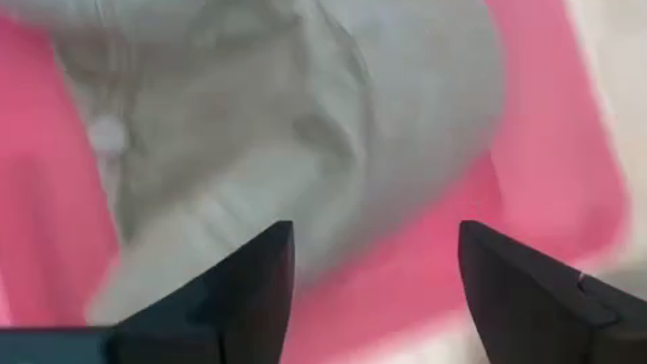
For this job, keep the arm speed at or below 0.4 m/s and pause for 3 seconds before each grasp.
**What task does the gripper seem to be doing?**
Picking up or placing a fabric item

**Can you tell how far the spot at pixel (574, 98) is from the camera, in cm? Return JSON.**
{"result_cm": 25.6}

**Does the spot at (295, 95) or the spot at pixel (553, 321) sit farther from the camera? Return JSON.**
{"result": "spot at (295, 95)"}

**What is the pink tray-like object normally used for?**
Holding or carrying things

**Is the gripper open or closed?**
Open

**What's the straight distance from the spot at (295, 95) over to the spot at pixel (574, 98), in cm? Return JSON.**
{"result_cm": 18.8}

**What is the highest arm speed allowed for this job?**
0.4 m/s

